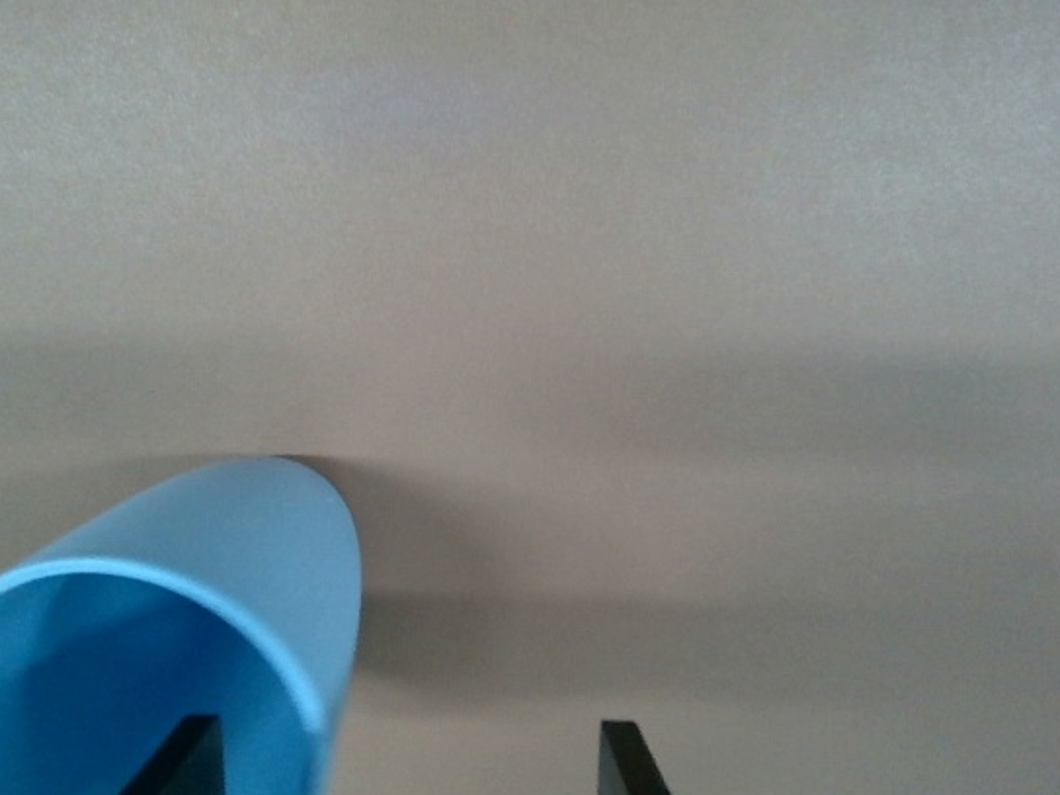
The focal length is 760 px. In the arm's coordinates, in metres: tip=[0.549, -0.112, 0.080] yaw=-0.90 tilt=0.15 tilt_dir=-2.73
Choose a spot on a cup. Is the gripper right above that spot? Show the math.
Cup: at (207, 596)
Spot straight below the gripper: (439, 588)
Gap right in the picture ≈ -0.034 m
Gap up in the picture ≈ 0.045 m
Picture right, in the arm's axes = (cos(yaw), sin(yaw)) = (cos(-0.90), sin(-0.90)) = (0.622, -0.783)
Picture up, in the arm's axes = (-sin(yaw), cos(yaw)) = (0.783, 0.622)
Move = gap right · picture right + gap up · picture up = -0.034 · (0.622, -0.783) + 0.045 · (0.783, 0.622) = (0.014, 0.055) m
Goal = tip + move = (0.549, -0.112) + (0.014, 0.055) = (0.563, -0.057) m
Length of the move = √(0.014² + 0.055²) = 0.057 m
Lined up (within 0.02 m)? 0.057 ≥ 0.02, so no
